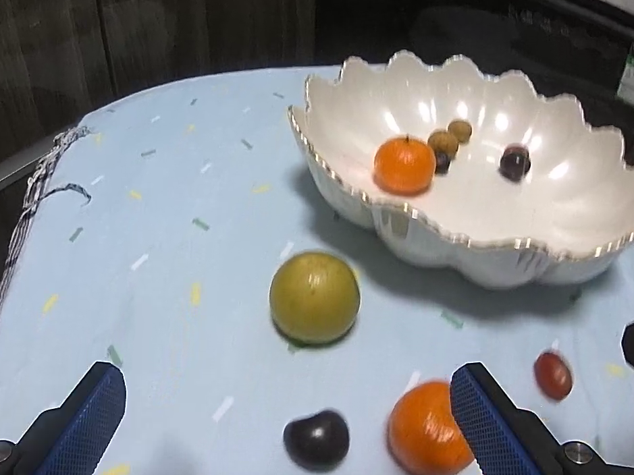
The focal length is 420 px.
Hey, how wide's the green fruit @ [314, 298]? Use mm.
47 mm

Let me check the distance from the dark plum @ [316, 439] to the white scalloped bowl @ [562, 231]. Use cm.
24.7 cm

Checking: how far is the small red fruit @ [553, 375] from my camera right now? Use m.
0.184 m

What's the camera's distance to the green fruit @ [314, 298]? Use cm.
20.2 cm

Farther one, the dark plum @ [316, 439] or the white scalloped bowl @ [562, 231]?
The white scalloped bowl

